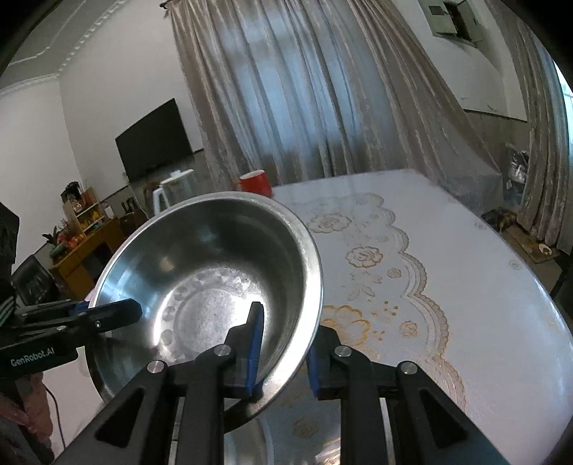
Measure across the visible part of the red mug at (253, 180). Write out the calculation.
True size ≈ 9.6 cm
Opposite edges: (239, 177), (270, 184)
Apparent size = √((270 - 239)² + (184 - 177)²) = 32 px
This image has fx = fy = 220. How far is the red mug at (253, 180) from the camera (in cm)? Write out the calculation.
Depth = focal length × true size / apparent size = 220 × 9.6 / 32 = 66.0 cm
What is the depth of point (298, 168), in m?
1.711
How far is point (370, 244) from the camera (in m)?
0.339
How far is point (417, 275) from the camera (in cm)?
25.1
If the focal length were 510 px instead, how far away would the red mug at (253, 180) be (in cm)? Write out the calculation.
Depth = focal length × true size / apparent size = 510 × 9.6 / 32 = 153.0 cm
